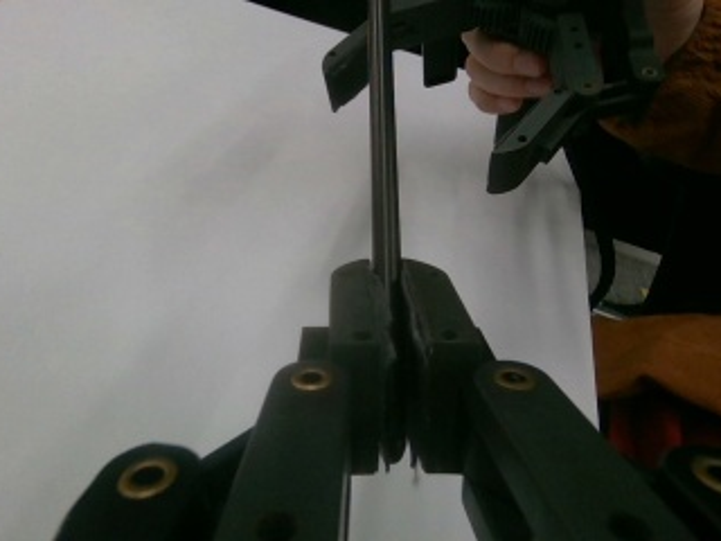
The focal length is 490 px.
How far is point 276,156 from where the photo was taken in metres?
0.317

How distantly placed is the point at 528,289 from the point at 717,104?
0.168 m

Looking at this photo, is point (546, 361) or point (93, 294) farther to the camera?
point (546, 361)

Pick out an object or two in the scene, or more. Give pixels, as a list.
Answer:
- thin dark rod [381, 145]

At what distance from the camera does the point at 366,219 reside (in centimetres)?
29.0

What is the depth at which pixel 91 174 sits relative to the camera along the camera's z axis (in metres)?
0.259

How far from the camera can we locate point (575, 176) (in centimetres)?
40.4

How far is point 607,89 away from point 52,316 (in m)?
0.234

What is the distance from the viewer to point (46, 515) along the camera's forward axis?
0.463 ft

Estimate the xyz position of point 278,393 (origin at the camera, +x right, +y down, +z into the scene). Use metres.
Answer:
(-0.012, 0.017, 0.068)

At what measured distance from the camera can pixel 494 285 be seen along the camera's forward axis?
0.274 meters

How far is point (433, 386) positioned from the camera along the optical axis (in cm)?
7.8

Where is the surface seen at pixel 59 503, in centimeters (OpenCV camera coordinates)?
(-9.2, 7.1, 14.4)

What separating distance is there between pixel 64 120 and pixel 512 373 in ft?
1.037

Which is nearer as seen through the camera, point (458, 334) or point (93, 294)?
point (458, 334)

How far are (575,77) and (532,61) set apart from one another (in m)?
0.054

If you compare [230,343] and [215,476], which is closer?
[215,476]

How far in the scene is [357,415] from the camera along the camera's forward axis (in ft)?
0.256
